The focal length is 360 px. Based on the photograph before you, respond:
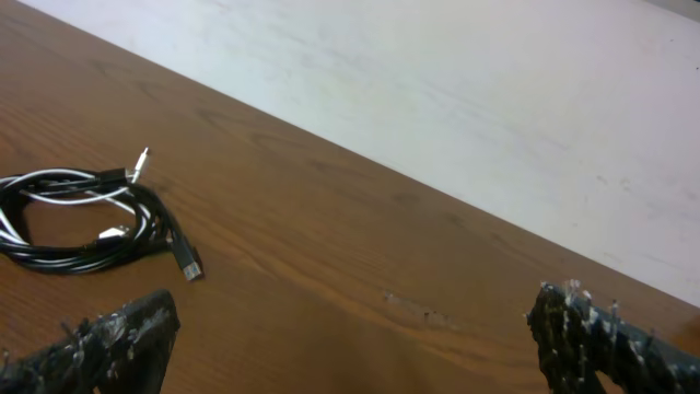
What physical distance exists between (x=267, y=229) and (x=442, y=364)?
214mm

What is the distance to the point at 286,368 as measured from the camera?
25.9 centimetres

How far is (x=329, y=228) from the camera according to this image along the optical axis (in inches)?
16.53

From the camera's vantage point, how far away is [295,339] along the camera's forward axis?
0.28m

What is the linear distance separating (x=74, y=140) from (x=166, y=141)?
0.09m

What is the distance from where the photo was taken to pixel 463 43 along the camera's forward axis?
1.712ft

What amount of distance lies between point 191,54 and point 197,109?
151 millimetres

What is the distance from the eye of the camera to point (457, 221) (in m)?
0.55

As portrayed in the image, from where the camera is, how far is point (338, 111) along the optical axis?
23.91 inches

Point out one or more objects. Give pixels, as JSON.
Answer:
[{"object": "cables", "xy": [89, 213]}]

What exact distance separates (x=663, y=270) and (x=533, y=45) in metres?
0.44

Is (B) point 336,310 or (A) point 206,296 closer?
(A) point 206,296

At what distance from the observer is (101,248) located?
0.27 meters

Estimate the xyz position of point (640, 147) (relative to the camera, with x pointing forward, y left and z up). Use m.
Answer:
(0.524, -0.438, 0.071)

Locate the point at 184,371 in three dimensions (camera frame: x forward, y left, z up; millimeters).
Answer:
(232, 107, -116)

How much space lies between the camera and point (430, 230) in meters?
0.50

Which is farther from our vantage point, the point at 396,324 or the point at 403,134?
the point at 403,134

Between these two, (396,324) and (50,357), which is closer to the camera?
(50,357)
